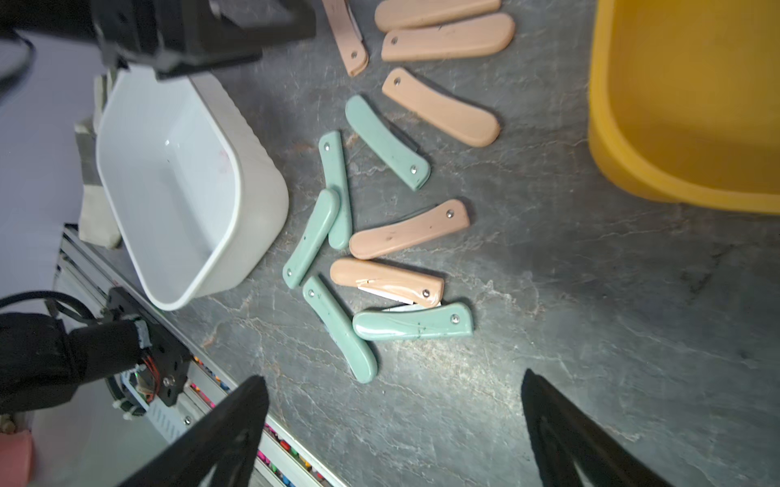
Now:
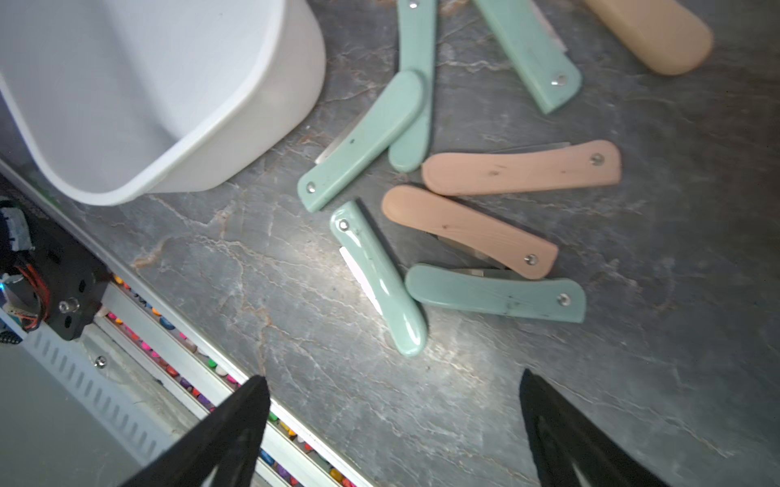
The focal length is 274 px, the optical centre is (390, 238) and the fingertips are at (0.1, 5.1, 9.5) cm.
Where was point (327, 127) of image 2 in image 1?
[296, 230]
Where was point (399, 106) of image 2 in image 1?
[324, 210]
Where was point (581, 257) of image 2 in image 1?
[466, 283]
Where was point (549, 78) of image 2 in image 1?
[409, 170]
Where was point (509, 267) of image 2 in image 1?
[414, 301]
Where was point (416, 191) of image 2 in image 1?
[346, 261]
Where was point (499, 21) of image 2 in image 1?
[373, 144]
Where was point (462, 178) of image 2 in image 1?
[372, 246]
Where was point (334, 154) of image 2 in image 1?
[298, 247]
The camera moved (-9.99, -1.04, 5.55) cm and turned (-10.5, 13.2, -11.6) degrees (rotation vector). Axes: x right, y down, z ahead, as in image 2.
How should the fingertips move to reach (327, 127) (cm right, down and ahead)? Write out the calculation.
Same point in image 1: (296, 230)
Lens distortion: small
Corrected for the turn = (296, 230) rotated by (10.5, -13.2, 11.6) degrees = (224, 146)
Parallax in x = 224 - 327 = -103 px
Pixels from centre = 224 - 390 = -166 px
Depth = (focal length × move right - pixels from centre × move ahead) / parallax = (274 × (-9.99) - (-166) × 5.55) / (-103) = (-2737.26 - (-921.3)) / (-103) = -1815.96 / (-103) = 17.6 cm
Right of the camera ≈ -4.1 cm
Down from the camera ≈ -6.7 cm
From the fingertips = (right, down, depth) - fingertips = (-4.1, -6.7, 17.6) - (0.1, 5.1, 9.5) = (-4.2, -11.8, 8.1) cm
Between the fingers? no
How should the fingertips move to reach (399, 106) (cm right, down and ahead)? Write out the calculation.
Same point in image 1: (324, 210)
Lens distortion: small
Corrected for the turn = (324, 210) rotated by (10.5, -13.2, 11.6) degrees = (261, 131)
Parallax in x = 261 - 399 = -138 px
Pixels from centre = 261 - 390 = -129 px
Depth = (focal length × move right - pixels from centre × move ahead) / parallax = (274 × (-9.99) - (-129) × 5.55) / (-138) = (-2737.26 - (-715.95)) / (-138) = -2021.31 / (-138) = 14.6 cm
Right of the camera ≈ 0.5 cm
Down from the camera ≈ -6.6 cm
From the fingertips = (right, down, depth) - fingertips = (0.5, -6.6, 14.6) - (0.1, 5.1, 9.5) = (0.4, -11.7, 5.1) cm
Between the fingers? no
